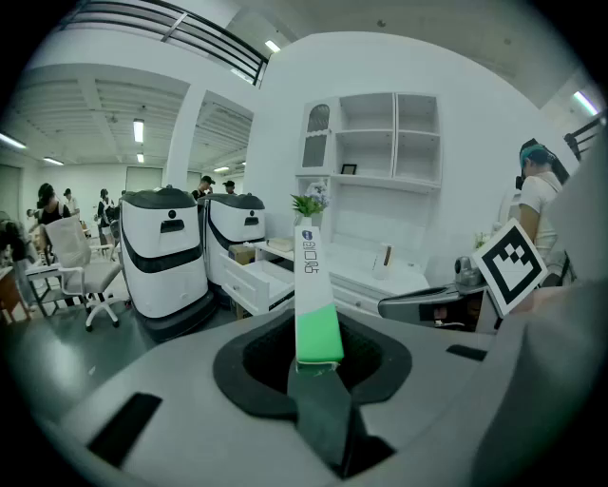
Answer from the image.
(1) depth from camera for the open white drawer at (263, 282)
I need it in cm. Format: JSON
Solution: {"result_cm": 51.6}
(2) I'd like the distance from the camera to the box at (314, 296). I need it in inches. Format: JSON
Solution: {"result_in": 3.9}
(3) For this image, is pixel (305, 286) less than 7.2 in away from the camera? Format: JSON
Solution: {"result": true}
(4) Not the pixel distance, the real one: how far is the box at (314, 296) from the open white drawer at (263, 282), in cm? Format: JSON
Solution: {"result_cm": 46.1}
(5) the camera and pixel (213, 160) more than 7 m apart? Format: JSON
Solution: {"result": false}
